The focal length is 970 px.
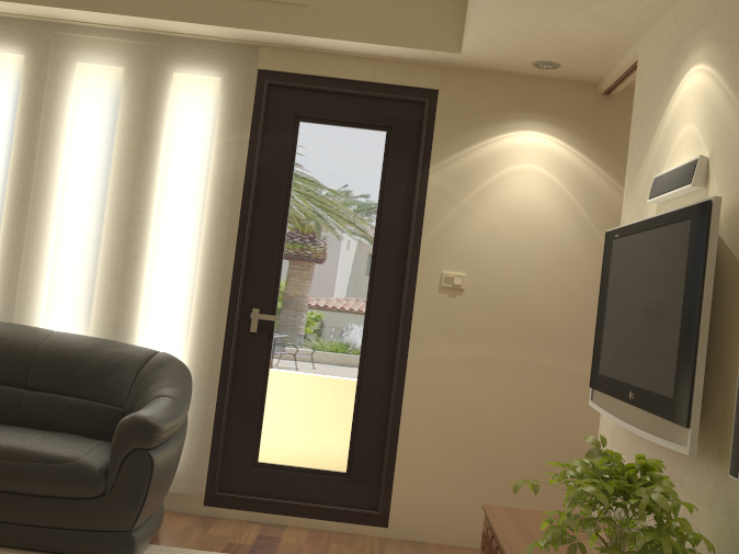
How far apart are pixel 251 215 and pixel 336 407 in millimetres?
1156

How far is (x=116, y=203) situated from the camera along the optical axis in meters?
5.36

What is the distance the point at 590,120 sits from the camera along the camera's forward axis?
5349 mm

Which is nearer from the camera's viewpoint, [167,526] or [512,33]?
[512,33]

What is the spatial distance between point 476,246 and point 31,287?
245 centimetres

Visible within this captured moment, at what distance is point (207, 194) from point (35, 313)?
1.14 m

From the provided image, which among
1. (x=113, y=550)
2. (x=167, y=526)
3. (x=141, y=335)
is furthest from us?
(x=141, y=335)

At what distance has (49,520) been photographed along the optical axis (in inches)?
169

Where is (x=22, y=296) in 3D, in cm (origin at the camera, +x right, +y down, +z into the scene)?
(-190, 11, 536)

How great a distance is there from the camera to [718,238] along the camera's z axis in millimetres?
3077

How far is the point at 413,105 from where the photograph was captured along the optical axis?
5.39m

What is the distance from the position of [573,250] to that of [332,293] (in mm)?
1350

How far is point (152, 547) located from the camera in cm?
458

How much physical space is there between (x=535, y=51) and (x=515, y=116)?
0.58 metres

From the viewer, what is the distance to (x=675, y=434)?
9.75ft

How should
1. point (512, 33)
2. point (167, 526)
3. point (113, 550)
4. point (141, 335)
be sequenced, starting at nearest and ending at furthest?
point (113, 550), point (512, 33), point (167, 526), point (141, 335)

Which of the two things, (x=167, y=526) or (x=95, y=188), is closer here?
(x=167, y=526)

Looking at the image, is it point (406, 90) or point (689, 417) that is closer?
point (689, 417)

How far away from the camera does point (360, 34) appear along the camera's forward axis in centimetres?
508

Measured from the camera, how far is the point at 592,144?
5.34 m

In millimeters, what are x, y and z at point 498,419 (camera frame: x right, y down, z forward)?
(702, 776, 5316)

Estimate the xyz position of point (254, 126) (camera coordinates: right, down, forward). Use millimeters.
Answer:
(-635, -833, 5376)

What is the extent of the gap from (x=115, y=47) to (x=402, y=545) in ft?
10.3
